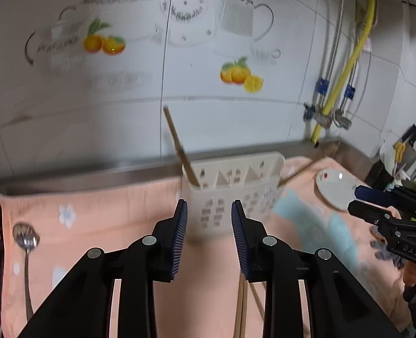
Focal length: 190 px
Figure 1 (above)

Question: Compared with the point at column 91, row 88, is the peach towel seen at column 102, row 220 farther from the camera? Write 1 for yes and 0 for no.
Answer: 1

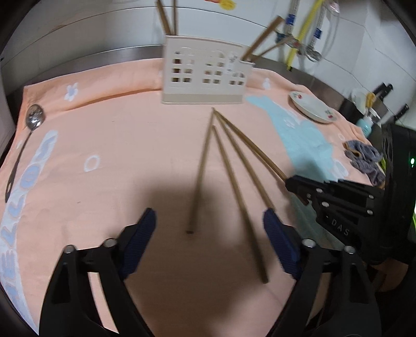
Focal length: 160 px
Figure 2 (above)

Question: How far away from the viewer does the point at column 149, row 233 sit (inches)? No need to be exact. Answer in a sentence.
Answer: The camera is 4 inches from the point at column 149, row 233.

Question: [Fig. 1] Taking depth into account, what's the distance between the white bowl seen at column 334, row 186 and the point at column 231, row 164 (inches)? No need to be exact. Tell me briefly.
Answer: Roughly 16 inches in a straight line.

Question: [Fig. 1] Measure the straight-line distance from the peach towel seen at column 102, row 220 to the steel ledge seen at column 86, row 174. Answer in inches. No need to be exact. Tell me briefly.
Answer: Around 4 inches.

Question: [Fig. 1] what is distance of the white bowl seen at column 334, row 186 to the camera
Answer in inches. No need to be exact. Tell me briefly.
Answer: Around 19 inches.

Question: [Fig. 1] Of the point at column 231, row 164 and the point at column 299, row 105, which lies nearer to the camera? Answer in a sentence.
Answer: Pretty sure it's the point at column 231, row 164.

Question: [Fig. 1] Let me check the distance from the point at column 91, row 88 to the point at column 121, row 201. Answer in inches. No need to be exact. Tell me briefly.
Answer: Estimated: 8 inches.

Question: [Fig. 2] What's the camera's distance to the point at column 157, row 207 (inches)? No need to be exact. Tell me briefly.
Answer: Estimated at 6 inches.

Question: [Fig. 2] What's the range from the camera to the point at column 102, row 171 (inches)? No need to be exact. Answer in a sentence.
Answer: I'd estimate 7 inches.

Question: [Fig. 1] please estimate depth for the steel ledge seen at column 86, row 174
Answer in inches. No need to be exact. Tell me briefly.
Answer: Approximately 11 inches.

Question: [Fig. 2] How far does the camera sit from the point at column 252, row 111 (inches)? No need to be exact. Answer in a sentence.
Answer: The point at column 252, row 111 sits about 14 inches away.

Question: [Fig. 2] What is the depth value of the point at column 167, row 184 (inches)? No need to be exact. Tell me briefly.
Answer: Maybe 7 inches.

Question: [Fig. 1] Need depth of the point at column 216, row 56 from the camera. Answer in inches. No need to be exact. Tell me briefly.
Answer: Somewhere near 11 inches.

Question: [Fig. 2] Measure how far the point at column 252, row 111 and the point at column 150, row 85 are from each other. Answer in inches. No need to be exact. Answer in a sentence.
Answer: My estimate is 10 inches.

